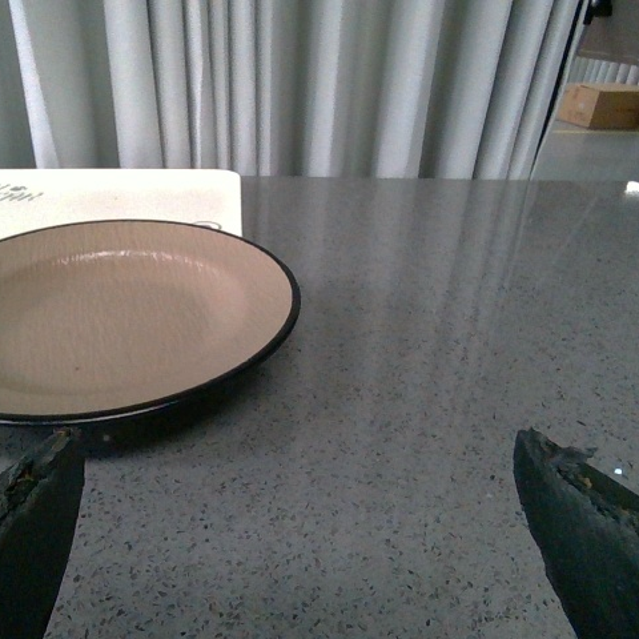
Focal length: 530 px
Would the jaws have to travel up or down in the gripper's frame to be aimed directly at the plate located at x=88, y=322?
Move the gripper down.

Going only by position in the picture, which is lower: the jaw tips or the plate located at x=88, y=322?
The jaw tips are lower in the picture.

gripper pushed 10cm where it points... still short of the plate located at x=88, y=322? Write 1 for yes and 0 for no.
1

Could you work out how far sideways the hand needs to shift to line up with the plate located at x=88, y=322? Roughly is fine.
Something like 10cm to the left.

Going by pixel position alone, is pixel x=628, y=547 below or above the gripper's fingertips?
Pixel x=628, y=547 appears below the gripper's fingertips in the picture.

